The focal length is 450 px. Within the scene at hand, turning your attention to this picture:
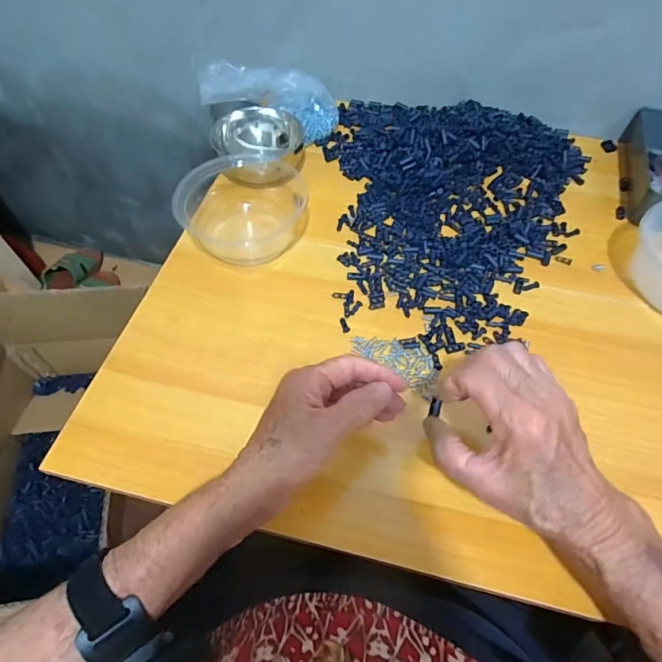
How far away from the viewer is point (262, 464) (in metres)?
0.28

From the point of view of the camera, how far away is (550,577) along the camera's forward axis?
1.059 ft

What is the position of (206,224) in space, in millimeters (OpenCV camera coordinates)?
(-142, -121, 512)

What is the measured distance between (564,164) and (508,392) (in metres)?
0.43

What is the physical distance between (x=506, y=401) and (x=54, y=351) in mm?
900

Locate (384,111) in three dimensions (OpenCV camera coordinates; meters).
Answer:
(0.078, -0.318, 0.646)

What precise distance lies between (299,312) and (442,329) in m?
0.14

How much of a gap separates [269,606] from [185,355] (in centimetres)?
22.6

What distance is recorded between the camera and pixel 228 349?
43.7 cm

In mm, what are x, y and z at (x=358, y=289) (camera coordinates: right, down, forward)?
(29, -44, 466)

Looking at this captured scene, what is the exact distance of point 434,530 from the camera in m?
0.35

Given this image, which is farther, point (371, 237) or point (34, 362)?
point (34, 362)

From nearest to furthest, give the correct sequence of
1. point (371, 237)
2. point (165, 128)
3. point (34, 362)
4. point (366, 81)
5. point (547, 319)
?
point (547, 319)
point (371, 237)
point (366, 81)
point (165, 128)
point (34, 362)

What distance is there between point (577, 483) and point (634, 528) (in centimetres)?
4.7

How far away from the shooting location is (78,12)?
2.130 feet

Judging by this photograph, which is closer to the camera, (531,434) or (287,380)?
(531,434)

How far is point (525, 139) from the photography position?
57.9 centimetres

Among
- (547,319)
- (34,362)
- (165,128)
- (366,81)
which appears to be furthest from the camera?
(34,362)

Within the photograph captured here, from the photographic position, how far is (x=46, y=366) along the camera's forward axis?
36.09 inches

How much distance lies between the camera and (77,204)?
1.03 meters

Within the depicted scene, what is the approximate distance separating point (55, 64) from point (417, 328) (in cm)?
73.2

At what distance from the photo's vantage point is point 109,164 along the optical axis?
88.8 centimetres

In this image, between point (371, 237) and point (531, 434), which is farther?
point (371, 237)
